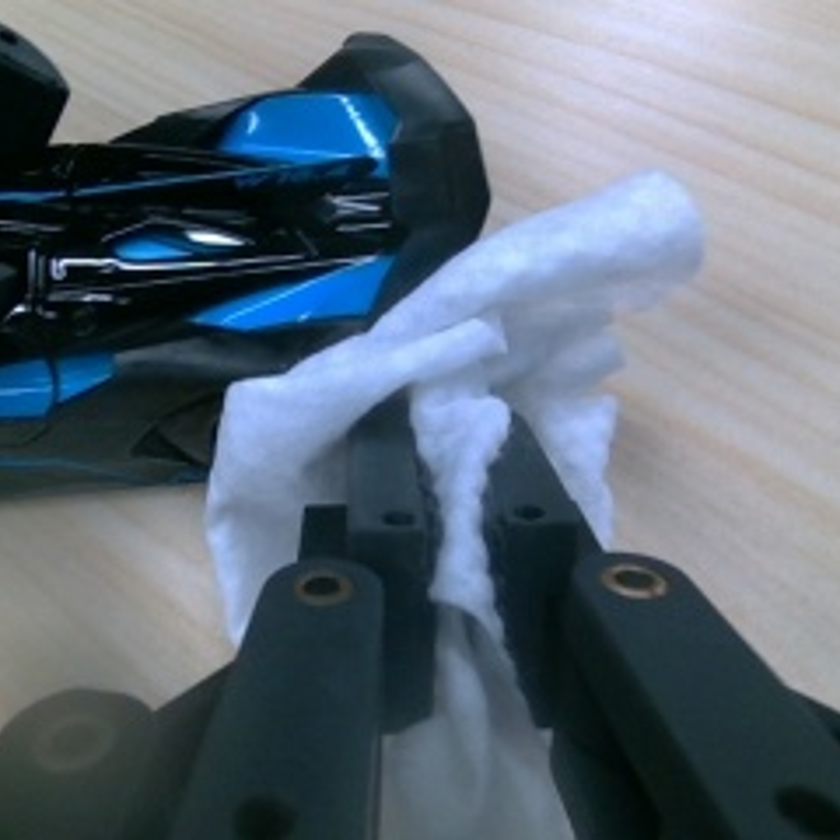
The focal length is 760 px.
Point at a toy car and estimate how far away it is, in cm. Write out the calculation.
Pixel: (187, 250)
Edge pixels: (31, 148), (74, 485)
Apparent size = sqrt((74 - 31)**2 + (485 - 148)**2) = 340 px
True size ~ 5.2 cm
Distance from the camera = focal length * true size / apparent size = 760 * 5.2 / 340 = 11.6 cm
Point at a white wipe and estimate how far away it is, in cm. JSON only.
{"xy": [495, 341], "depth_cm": 8.0}
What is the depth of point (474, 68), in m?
0.170
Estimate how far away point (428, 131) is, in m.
0.101
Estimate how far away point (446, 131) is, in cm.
10.0
